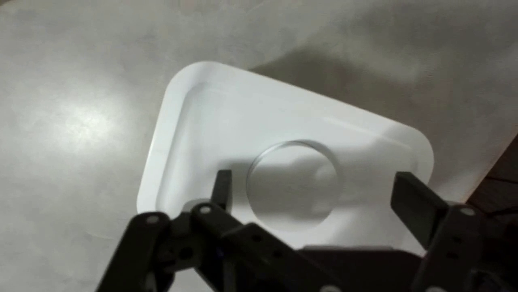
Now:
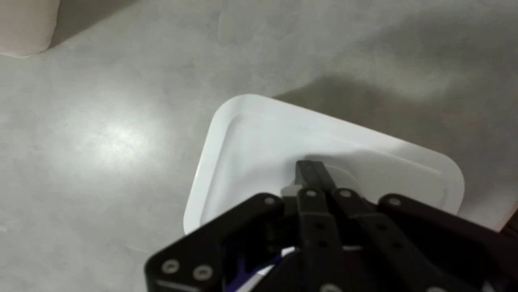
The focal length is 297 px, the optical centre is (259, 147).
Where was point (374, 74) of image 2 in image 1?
[347, 49]
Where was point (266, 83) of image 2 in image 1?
[234, 57]
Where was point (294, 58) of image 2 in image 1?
[263, 30]
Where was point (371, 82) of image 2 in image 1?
[343, 57]
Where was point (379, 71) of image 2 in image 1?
[352, 46]
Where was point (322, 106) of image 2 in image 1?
[294, 82]
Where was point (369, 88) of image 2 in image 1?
[341, 64]
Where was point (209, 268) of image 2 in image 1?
on the gripper
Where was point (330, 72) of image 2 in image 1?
[301, 46]
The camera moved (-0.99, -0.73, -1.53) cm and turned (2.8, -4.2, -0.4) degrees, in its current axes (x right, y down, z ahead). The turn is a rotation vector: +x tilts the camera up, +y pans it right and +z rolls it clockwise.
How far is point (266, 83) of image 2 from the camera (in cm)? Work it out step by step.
In image 1: (234, 57)
Lens distortion: small
Corrected for the turn = (234, 57) rotated by (-2.8, 4.2, 0.4) degrees = (257, 73)
Shift in y = 73 - 83 = -10 px
Pixels from centre = 73 - 147 = -74 px
Depth = (focal length * move down - pixels from centre * move ahead) / shift = (297 * (-0.73) - (-74) * (-1.53)) / (-10) = (-216.81 - 113.22) / (-10) = -330.03 / (-10) = 33.0 cm
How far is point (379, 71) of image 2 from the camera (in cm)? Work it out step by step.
In image 1: (352, 46)
Lens distortion: small
Corrected for the turn = (352, 46) rotated by (-2.8, 4.2, 0.4) degrees = (376, 60)
Shift in y = 60 - 71 = -11 px
Pixels from centre = 60 - 147 = -87 px
Depth = (focal length * move down - pixels from centre * move ahead) / shift = (297 * (-0.73) - (-87) * (-1.53)) / (-11) = (-216.81 - 133.11) / (-11) = -349.92 / (-11) = 31.8 cm
